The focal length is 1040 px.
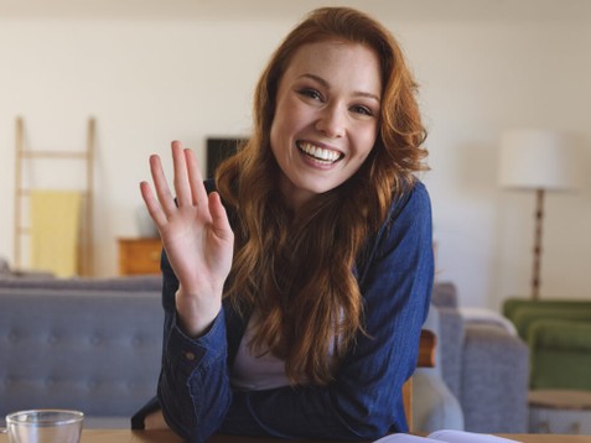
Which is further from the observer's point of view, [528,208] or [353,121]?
[528,208]

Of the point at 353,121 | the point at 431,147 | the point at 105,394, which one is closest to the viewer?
the point at 353,121

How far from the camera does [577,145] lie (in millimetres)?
7248

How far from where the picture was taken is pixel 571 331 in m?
4.38

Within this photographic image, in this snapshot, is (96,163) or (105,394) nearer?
(105,394)

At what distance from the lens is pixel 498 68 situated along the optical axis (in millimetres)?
8122

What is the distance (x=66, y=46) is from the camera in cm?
839

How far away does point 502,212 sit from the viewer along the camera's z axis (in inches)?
320

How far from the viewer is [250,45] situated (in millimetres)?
8295

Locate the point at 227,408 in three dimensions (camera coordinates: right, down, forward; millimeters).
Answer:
(-87, 240, 1326)

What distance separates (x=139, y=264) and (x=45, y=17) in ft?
7.09

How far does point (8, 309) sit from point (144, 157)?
5476 mm

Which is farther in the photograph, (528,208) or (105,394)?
(528,208)

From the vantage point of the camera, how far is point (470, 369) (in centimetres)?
344

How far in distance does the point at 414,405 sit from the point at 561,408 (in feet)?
4.32

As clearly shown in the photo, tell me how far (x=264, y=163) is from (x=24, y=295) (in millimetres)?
1626

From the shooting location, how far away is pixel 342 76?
4.58 feet

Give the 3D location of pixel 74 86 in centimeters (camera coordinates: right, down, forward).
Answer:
(-177, -109, 837)

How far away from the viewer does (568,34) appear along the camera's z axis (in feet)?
26.5

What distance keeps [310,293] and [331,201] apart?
156mm

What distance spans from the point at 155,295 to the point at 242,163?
1527 millimetres

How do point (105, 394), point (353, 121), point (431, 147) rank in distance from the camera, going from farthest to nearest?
point (431, 147) → point (105, 394) → point (353, 121)

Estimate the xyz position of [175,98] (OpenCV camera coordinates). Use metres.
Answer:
(-0.96, -0.98, 8.30)
